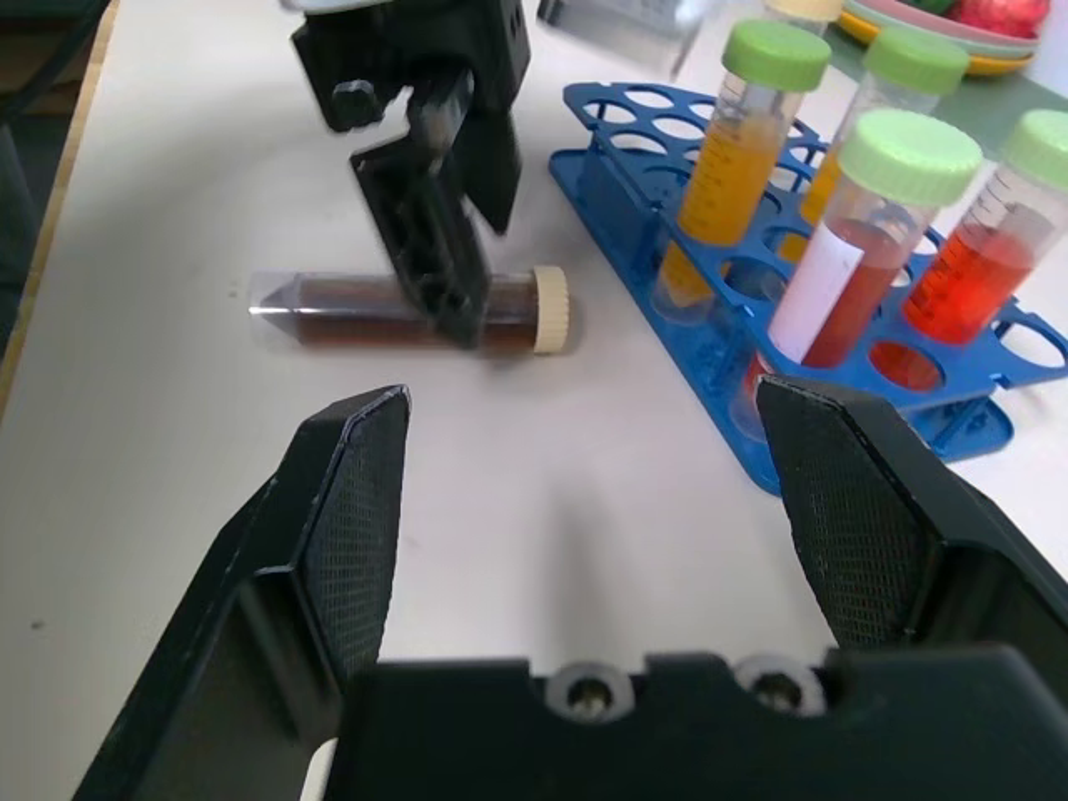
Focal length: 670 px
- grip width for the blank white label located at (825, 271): 14 millimeters
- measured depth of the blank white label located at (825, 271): 186 millimeters
